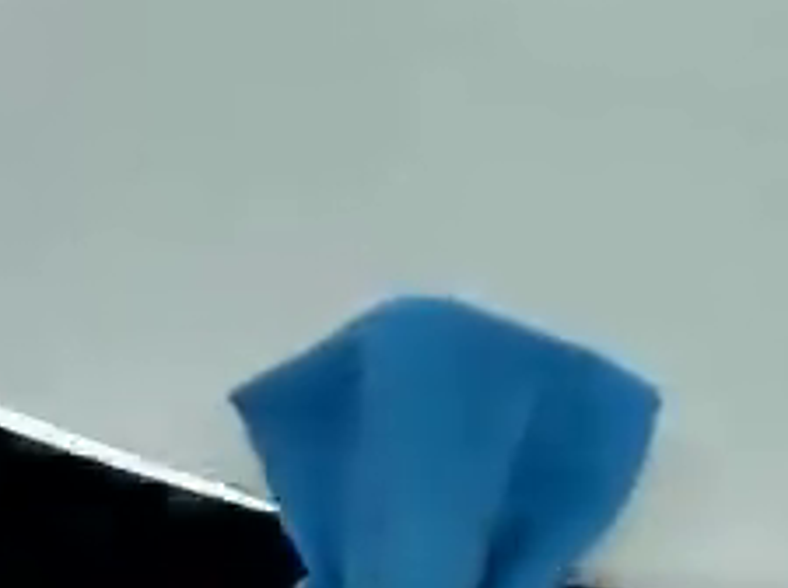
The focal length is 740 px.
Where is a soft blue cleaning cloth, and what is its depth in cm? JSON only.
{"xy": [450, 453], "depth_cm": 10.8}
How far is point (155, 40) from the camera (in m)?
0.23
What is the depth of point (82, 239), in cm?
19.8
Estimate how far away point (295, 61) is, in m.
0.21
